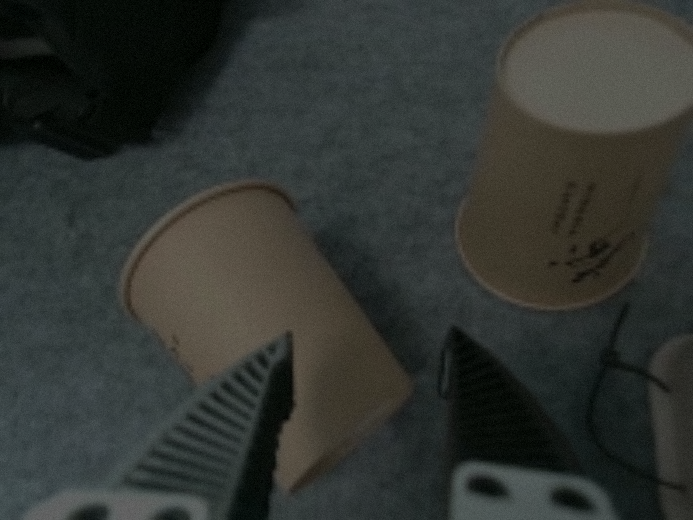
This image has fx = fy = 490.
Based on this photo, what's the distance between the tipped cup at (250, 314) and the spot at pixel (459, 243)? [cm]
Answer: 10.7
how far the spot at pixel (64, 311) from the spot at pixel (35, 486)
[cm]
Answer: 8.2
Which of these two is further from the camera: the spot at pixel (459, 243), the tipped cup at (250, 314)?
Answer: spot at pixel (459, 243)
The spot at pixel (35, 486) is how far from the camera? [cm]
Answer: 20.7
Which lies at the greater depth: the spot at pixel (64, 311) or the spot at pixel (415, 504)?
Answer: spot at pixel (64, 311)
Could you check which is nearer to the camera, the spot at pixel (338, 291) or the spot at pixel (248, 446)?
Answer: spot at pixel (248, 446)
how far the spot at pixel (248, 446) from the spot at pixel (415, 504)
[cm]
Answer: 11.2
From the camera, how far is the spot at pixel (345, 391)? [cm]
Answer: 14.7
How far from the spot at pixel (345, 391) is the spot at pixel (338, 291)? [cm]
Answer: 3.5
